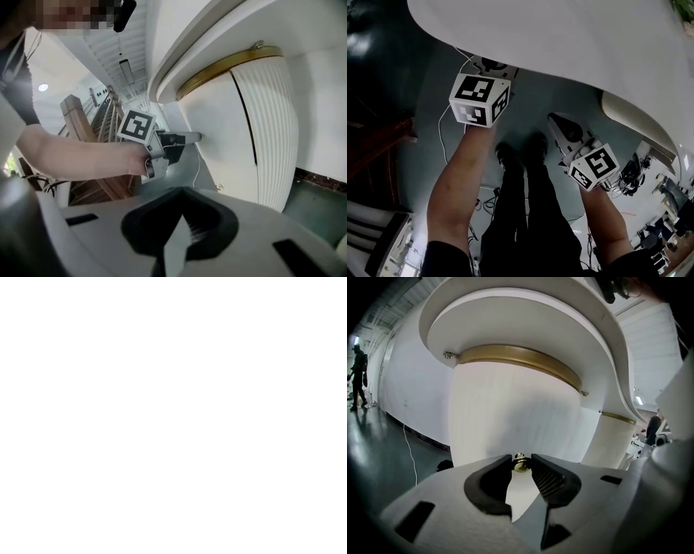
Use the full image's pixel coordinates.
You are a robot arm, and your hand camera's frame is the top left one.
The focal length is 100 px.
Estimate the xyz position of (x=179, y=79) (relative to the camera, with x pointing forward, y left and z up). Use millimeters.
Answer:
(179, -10, 121)

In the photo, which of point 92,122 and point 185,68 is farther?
point 92,122

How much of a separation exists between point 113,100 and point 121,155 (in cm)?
278.9

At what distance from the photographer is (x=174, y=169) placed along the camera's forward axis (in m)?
1.443

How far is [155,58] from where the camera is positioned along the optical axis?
1700 millimetres

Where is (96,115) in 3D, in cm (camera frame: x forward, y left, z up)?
(113.6, 106.6, 31.1)

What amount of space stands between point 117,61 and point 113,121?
5.338ft

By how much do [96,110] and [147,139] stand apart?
5.060ft

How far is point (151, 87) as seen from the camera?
209mm

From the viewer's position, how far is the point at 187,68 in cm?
13.8

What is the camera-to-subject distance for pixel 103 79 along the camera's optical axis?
6.554 feet

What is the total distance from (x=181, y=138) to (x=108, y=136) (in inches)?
57.52

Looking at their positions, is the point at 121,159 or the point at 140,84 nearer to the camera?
the point at 121,159

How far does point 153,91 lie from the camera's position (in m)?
0.229

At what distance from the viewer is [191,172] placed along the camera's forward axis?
46.19 inches

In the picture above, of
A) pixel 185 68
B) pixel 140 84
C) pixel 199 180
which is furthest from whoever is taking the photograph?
pixel 140 84

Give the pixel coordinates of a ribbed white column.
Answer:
(272,130)

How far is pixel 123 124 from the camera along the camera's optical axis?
18.5 cm
